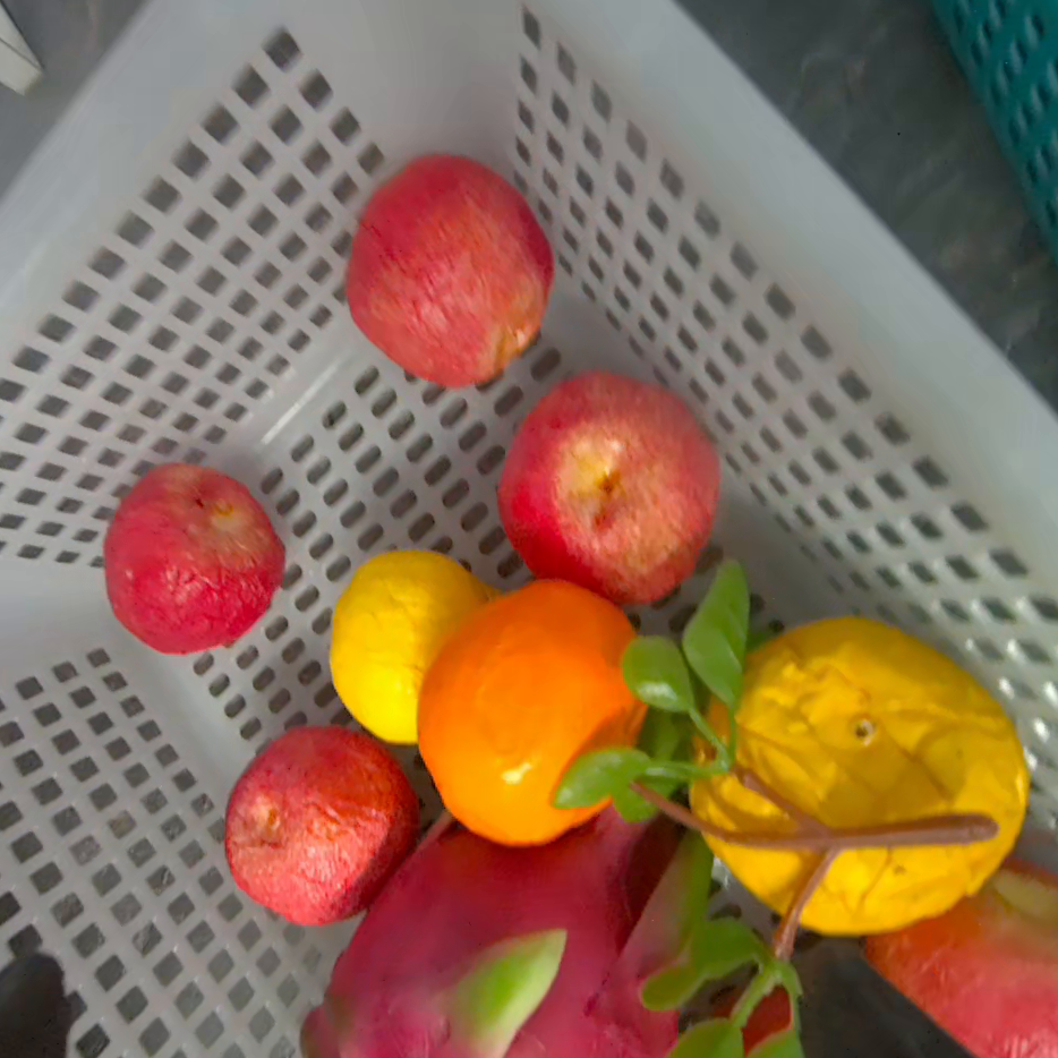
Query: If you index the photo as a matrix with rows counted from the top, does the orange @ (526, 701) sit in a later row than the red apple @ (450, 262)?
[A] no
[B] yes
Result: [B]
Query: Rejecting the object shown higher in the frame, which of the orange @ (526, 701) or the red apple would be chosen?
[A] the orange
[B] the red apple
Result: [A]
